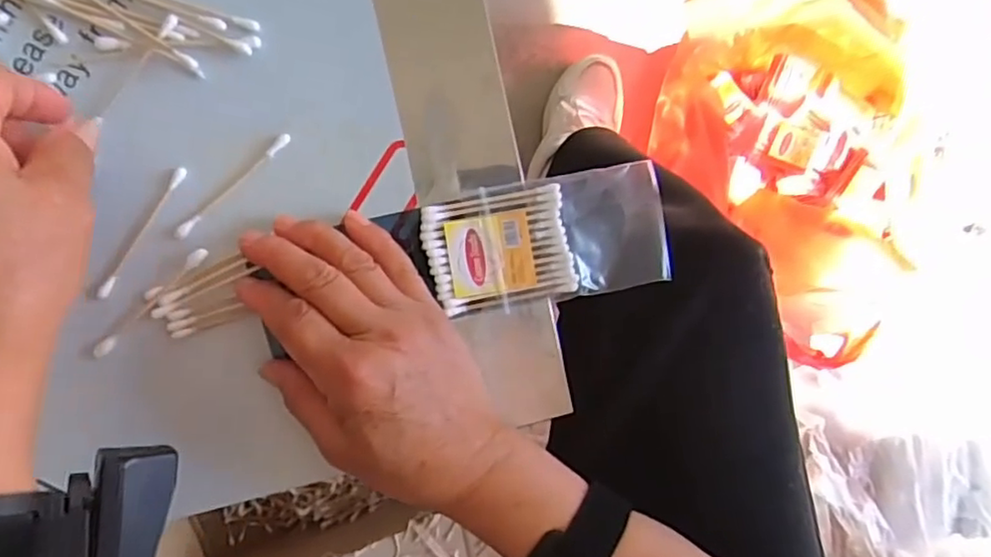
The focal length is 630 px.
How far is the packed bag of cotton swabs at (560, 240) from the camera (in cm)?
33.3
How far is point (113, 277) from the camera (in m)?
0.300
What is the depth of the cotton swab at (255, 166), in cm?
30.9
